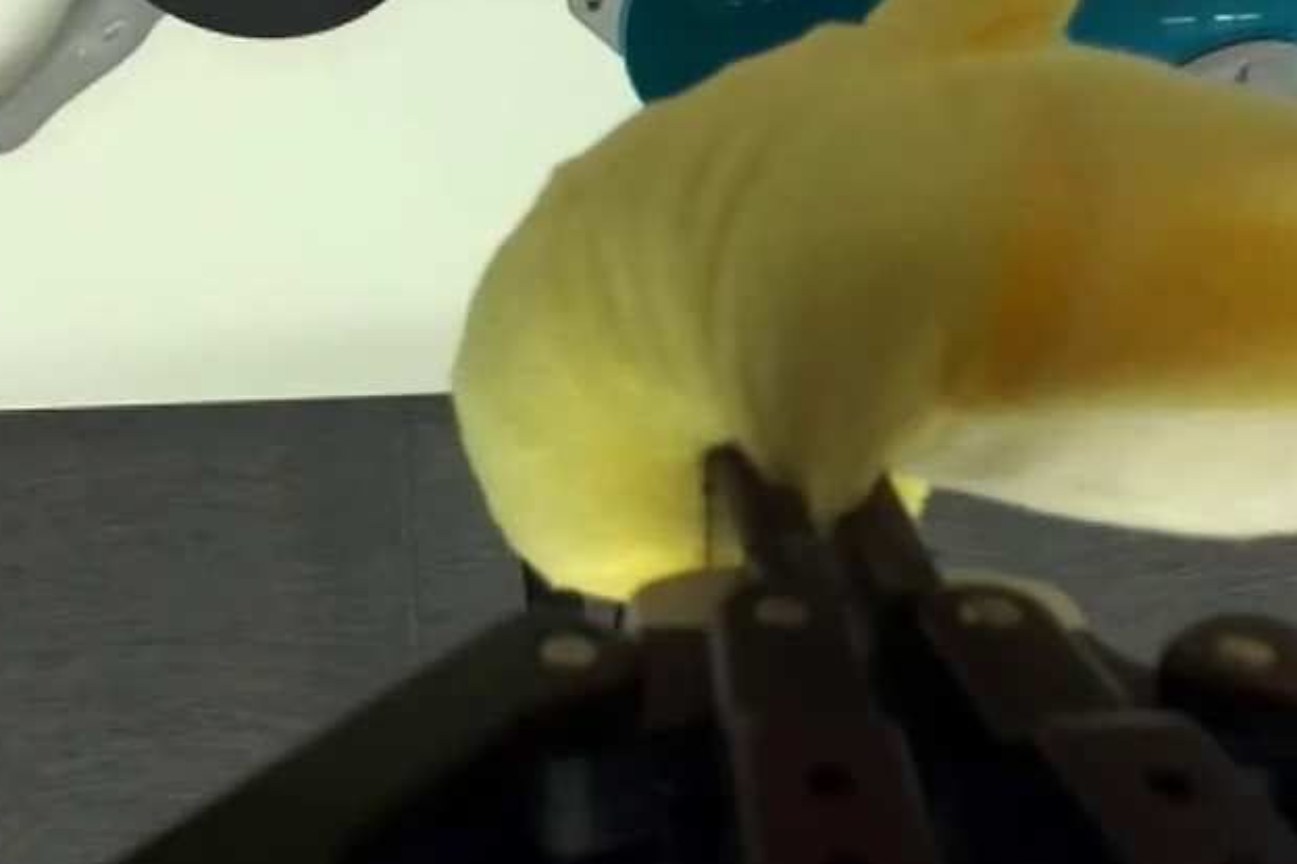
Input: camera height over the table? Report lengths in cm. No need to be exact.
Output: 45 cm
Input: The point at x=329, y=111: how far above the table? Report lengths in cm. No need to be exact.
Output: 0 cm
